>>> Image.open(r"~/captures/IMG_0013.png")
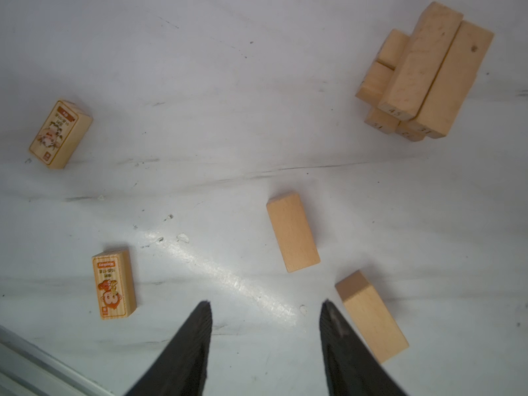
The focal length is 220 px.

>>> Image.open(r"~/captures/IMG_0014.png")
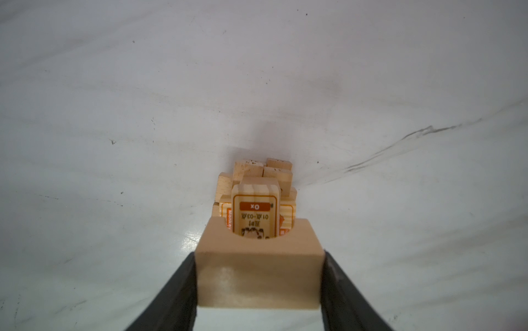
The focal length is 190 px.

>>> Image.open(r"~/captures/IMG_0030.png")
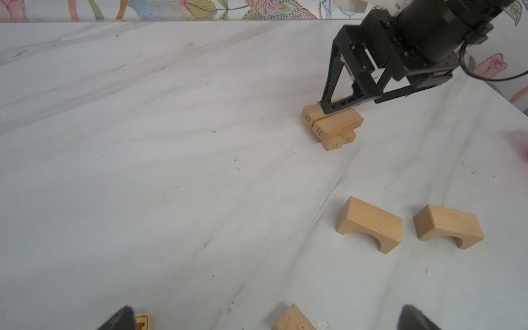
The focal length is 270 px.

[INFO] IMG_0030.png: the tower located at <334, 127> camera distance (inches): 14
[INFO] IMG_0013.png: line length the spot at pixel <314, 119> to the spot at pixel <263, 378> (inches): 10
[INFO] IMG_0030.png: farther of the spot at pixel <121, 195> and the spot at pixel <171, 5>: spot at pixel <171, 5>
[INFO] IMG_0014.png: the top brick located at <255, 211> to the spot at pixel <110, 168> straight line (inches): 7
